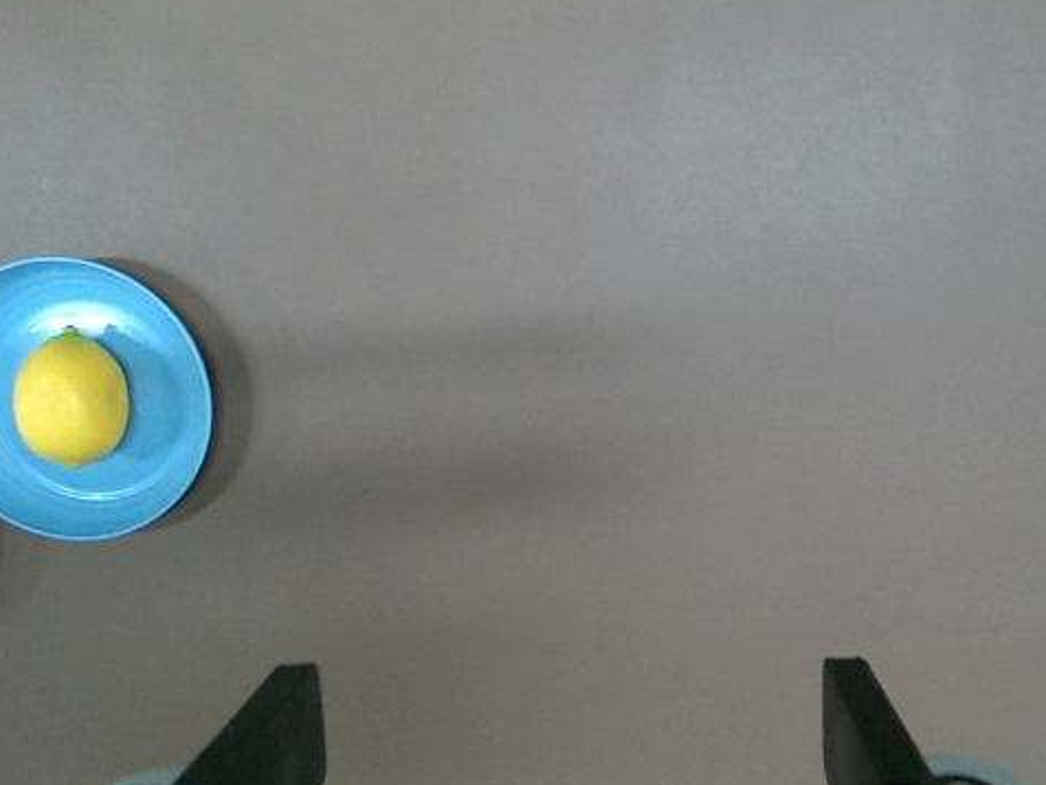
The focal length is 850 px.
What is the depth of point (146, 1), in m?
0.565
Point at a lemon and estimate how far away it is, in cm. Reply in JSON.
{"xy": [71, 390], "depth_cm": 55.7}
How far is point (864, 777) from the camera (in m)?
0.122
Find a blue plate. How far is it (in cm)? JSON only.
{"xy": [18, 304], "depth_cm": 59.1}
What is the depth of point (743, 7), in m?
0.557
